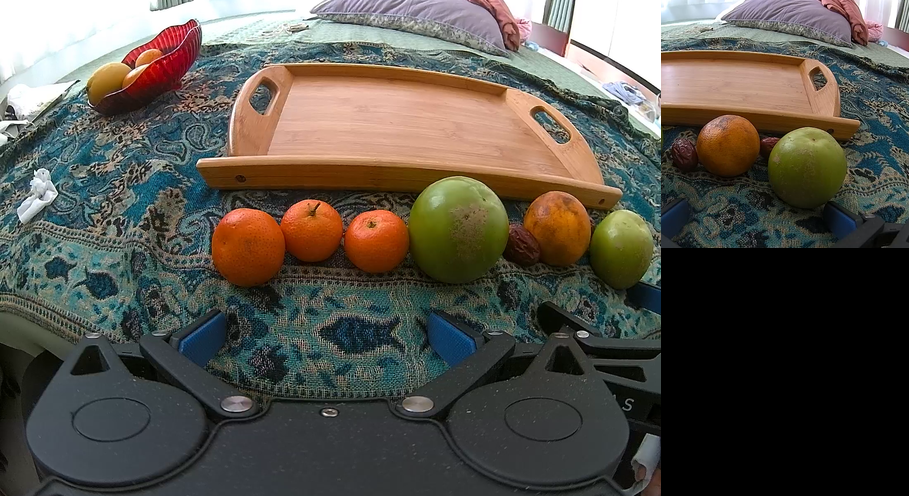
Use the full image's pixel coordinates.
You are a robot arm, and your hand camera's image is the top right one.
Teleop here, how wide is the green fruit located at (807, 167) so I can set the jaws?
(a) 7.9 cm
(b) 5.5 cm
(c) 11.4 cm
(d) 3.8 cm
b
What's the distance to the purple pillow located at (787, 14) from the camera position?
(a) 86.2 cm
(b) 172.8 cm
a
